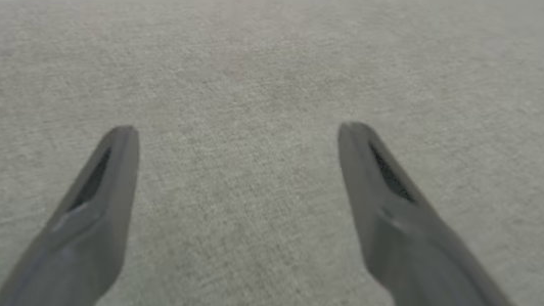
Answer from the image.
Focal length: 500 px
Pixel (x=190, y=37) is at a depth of 237 millimetres.
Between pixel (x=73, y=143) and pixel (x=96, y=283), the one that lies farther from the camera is pixel (x=73, y=143).
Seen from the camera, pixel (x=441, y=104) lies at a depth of 237 millimetres.
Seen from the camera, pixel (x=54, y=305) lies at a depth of 69 millimetres.
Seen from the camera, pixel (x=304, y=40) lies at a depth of 259 millimetres.
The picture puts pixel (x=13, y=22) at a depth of 216 millimetres.
